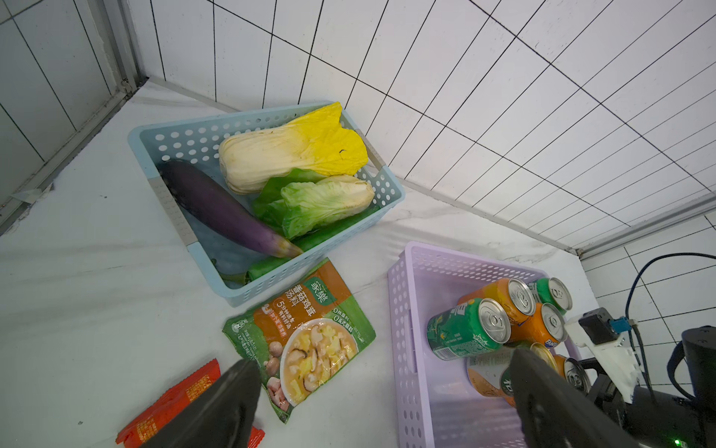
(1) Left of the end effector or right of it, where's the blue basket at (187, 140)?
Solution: Left.
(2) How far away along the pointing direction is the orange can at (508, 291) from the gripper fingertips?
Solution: Around 22.8 centimeters.
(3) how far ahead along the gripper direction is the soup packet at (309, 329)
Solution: Around 16.9 centimeters.
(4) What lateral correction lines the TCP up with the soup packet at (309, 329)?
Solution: Left by 7.8 centimeters.
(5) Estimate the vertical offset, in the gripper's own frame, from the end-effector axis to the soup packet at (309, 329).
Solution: Down by 17.0 centimeters.
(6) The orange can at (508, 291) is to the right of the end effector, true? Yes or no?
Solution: Yes.
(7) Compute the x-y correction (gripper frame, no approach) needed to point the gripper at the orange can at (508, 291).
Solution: Right by 20.3 centimeters and down by 16.2 centimeters.
